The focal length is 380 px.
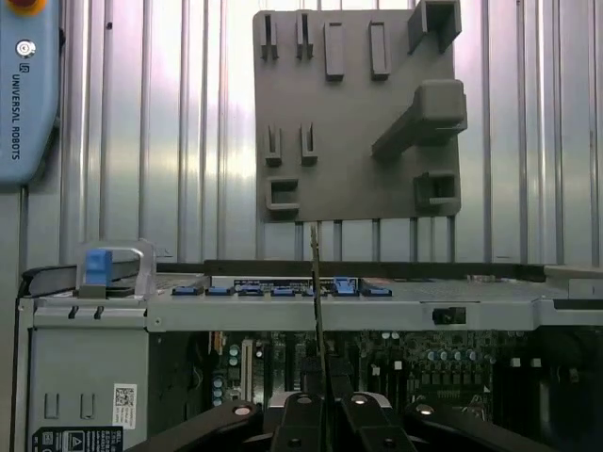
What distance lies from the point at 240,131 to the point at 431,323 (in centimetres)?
26.7

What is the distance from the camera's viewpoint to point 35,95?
342 mm

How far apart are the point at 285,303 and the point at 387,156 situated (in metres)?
0.223

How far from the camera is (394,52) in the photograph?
38.4 centimetres

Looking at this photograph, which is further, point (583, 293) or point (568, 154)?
point (568, 154)

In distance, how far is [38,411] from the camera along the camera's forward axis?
0.208 m

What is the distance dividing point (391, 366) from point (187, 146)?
29.9 cm

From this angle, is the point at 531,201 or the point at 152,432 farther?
the point at 531,201

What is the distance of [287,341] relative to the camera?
0.360 metres

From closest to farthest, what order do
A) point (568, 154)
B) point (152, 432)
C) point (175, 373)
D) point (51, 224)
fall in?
point (152, 432) < point (175, 373) < point (51, 224) < point (568, 154)

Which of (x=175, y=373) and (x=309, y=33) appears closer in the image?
(x=175, y=373)

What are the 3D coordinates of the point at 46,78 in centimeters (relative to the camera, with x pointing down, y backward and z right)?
(-14.3, -34.4, -23.6)

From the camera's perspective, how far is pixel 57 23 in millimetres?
355

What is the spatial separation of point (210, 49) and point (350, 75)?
0.484 ft

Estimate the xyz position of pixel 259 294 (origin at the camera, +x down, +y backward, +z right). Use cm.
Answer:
(4.0, -23.8, -2.6)

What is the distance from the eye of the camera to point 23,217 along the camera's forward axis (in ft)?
1.220

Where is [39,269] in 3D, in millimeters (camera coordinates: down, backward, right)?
(22, -216, -153)

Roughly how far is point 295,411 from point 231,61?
14.46 inches

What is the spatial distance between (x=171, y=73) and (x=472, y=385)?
17.20 inches

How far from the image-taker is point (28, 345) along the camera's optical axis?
20.6 centimetres

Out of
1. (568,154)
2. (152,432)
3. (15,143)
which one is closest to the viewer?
(152,432)

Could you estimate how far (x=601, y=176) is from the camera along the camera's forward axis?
396 millimetres

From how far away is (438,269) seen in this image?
36.8 centimetres
